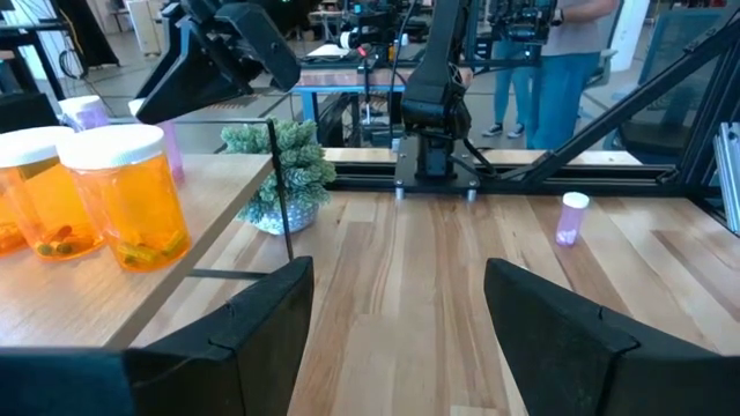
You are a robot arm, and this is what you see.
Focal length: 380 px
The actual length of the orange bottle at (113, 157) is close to 7.9 centimeters.
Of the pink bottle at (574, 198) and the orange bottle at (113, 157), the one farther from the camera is the pink bottle.
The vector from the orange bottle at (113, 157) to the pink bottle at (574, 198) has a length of 43.7 centimeters.
